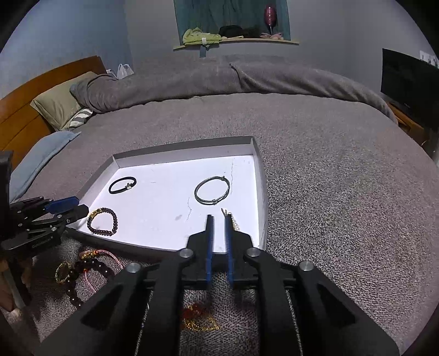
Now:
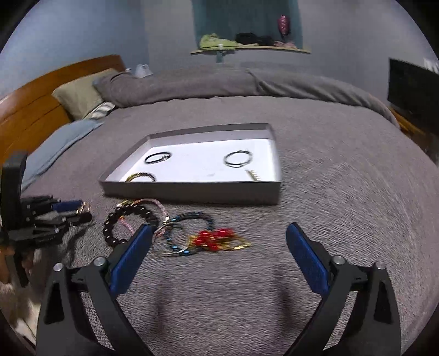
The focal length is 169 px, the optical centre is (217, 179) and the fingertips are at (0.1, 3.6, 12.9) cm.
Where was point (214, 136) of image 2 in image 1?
[188, 154]
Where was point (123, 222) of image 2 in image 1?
[86, 278]
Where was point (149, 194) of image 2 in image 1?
[109, 245]
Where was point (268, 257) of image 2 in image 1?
[241, 342]
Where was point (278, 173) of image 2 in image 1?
[262, 218]
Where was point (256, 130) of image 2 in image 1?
[237, 145]
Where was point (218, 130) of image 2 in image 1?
[192, 147]
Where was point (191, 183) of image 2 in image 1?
[149, 248]
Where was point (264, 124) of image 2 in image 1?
[247, 137]
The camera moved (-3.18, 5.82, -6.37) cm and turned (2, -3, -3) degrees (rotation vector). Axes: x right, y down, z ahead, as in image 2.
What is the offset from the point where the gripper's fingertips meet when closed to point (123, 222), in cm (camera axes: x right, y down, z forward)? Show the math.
Match in image 1: (86, 278)
Lens distortion: too large to triangulate
Depth by eye ≈ 20.5 cm
Right of the camera ≈ -13.1 cm
Down from the camera ≈ 6.0 cm
Offset = (right, down, depth) − fingertips = (-13.1, 6.0, 20.5) − (0.1, 3.6, 12.9) = (-13.2, 2.4, 7.6) cm
Would the fingertips close on that exact spot? no
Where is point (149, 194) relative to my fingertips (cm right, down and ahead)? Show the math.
Match in image 1: (109, 245)
Lens distortion: too large to triangulate
Depth by eye ≈ 22.7 cm
Right of the camera ≈ -9.6 cm
Down from the camera ≈ 2.1 cm
Offset = (right, down, depth) − fingertips = (-9.6, 2.1, 22.7) − (0.1, 3.6, 12.9) = (-9.7, -1.5, 9.8) cm
Would the fingertips close on that exact spot? no
